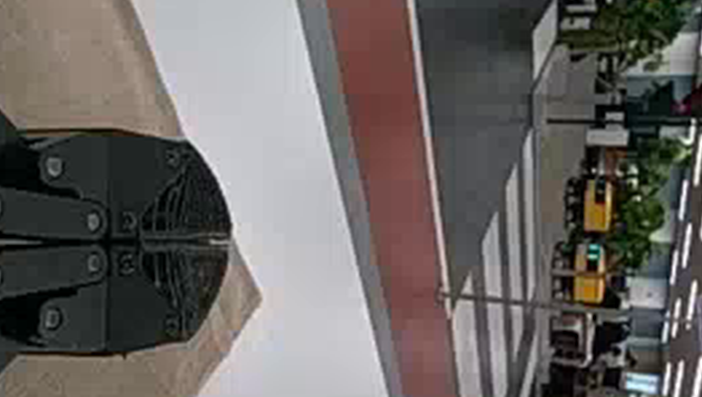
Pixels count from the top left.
point (553, 376) depth value (metres): 8.74
point (438, 384) depth estimate (metres): 3.83
depth to point (314, 38) (metres): 2.16
spatial distance point (553, 376) to point (226, 89) (metres): 9.39
further back: point (226, 89) or point (389, 79): point (389, 79)
farther item, point (330, 54) vs point (175, 73): point (330, 54)
